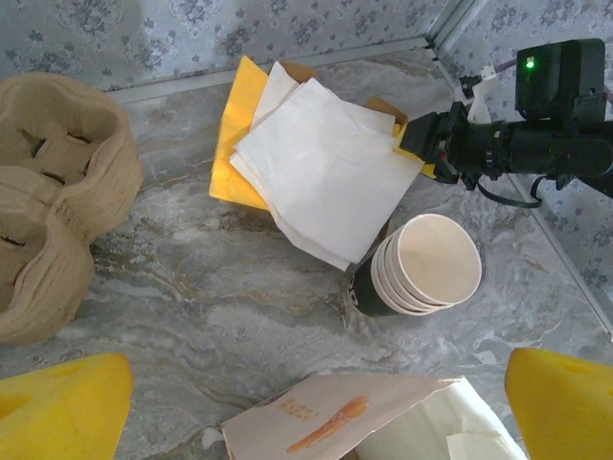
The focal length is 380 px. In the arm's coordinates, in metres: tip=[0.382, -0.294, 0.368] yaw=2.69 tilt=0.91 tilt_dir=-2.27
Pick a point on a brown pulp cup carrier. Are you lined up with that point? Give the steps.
Brown pulp cup carrier: at (48, 192)
Spot straight below the gripper: (216, 392)
Error right in the image ≈ -0.153 m
Error up in the image ≈ 0.139 m
Image right, in the arm's axes = (cos(yaw), sin(yaw)) = (cos(2.69), sin(2.69)) = (-0.900, 0.436)
Image up, in the arm's axes = (-sin(yaw), cos(yaw)) = (-0.436, -0.900)
Move = error right * image right + error up * image up = -0.153 * (-0.900, 0.436) + 0.139 * (-0.436, -0.900) = (0.077, -0.192) m
Goal = tip + move = (0.382, -0.294) + (0.077, -0.192) = (0.459, -0.486) m
Distance to move = sqrt(0.077^2 + (-0.192)^2) = 0.207 m
Lined up (within 0.02 m)? 0.207 >= 0.02, so no
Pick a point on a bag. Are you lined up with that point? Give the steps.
Bag: at (326, 422)
Spot straight below the gripper: (216, 392)
Error right in the image ≈ 0.049 m
Error up in the image ≈ -0.018 m
Image right, in the arm's axes = (cos(yaw), sin(yaw)) = (cos(2.69), sin(2.69)) = (-0.900, 0.436)
Image up, in the arm's axes = (-sin(yaw), cos(yaw)) = (-0.436, -0.900)
Move = error right * image right + error up * image up = 0.049 * (-0.900, 0.436) + (-0.018) * (-0.436, -0.900) = (-0.036, 0.038) m
Goal = tip + move = (0.382, -0.294) + (-0.036, 0.038) = (0.346, -0.256) m
Distance to move = sqrt((-0.036)^2 + 0.038^2) = 0.052 m
Lined up (within 0.02 m)? 0.052 >= 0.02, so no
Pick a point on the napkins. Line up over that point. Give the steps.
Napkins: at (322, 168)
Spot straight below the gripper: (216, 392)
Error right in the image ≈ 0.100 m
Error up in the image ≈ 0.265 m
Image right, in the arm's axes = (cos(yaw), sin(yaw)) = (cos(2.69), sin(2.69)) = (-0.900, 0.436)
Image up, in the arm's axes = (-sin(yaw), cos(yaw)) = (-0.436, -0.900)
Move = error right * image right + error up * image up = 0.100 * (-0.900, 0.436) + 0.265 * (-0.436, -0.900) = (-0.206, -0.195) m
Goal = tip + move = (0.382, -0.294) + (-0.206, -0.195) = (0.176, -0.489) m
Distance to move = sqrt((-0.206)^2 + (-0.195)^2) = 0.284 m
Already lined up (within 0.02 m)? 0.284 >= 0.02, so no
